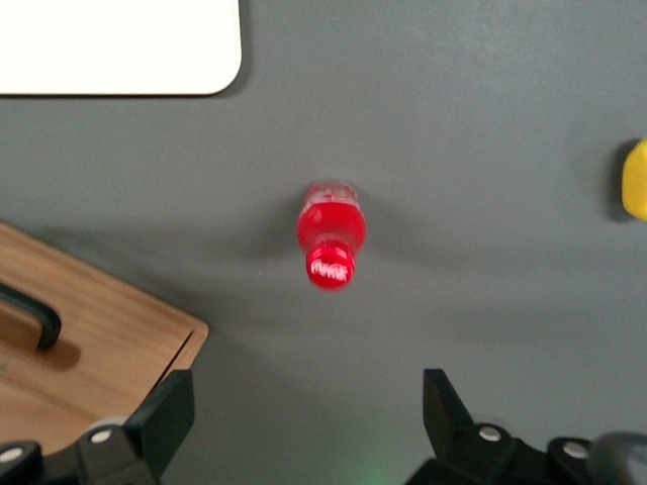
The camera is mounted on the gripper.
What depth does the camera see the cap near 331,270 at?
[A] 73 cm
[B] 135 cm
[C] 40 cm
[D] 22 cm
D
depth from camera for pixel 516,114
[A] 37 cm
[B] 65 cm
A
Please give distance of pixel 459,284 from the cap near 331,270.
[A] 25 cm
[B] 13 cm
A
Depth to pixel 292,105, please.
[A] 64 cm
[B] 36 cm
B
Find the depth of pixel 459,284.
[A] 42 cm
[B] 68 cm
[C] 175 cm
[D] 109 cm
A
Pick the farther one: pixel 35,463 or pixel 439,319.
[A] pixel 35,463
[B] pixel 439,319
B
